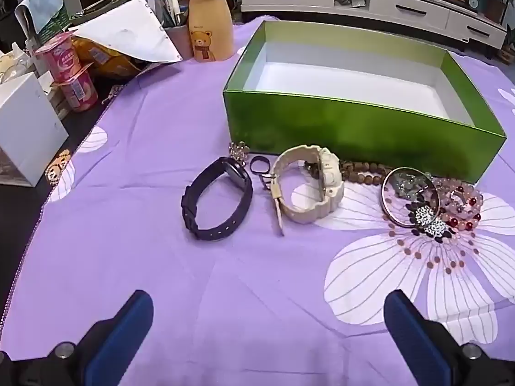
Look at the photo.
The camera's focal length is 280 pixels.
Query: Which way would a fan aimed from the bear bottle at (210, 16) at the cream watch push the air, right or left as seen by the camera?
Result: Right.
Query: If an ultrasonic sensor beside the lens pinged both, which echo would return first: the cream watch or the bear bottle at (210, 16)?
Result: The cream watch.
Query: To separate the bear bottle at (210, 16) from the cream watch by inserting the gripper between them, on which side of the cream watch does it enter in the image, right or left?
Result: Left.
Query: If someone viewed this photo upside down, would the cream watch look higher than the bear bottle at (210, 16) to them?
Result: Yes.
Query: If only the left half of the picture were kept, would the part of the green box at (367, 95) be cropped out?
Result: Yes.
